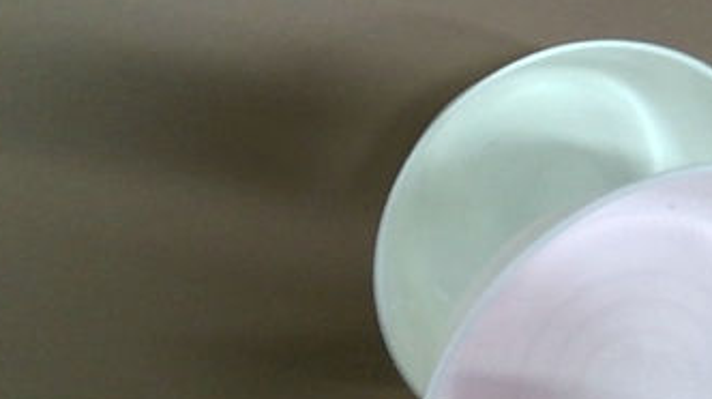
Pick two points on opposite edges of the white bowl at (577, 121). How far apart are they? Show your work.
Physical span ≈ 12.3 cm
Opposite edges: (375, 285), (711, 67)
Span in pixels = √((711 - 375)² + (285 - 67)²) = 401 px
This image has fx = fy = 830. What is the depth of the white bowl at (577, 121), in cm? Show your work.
Distance = focal length × physical span / span in pixels = 830 × 12.3 / 401 = 25.5 cm
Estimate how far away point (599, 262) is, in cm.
18.9
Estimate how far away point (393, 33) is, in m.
0.243
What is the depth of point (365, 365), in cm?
26.8
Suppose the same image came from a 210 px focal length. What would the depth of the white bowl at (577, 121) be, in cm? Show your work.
Distance = focal length × physical span / span in pixels = 210 × 12.3 / 401 = 6.4 cm
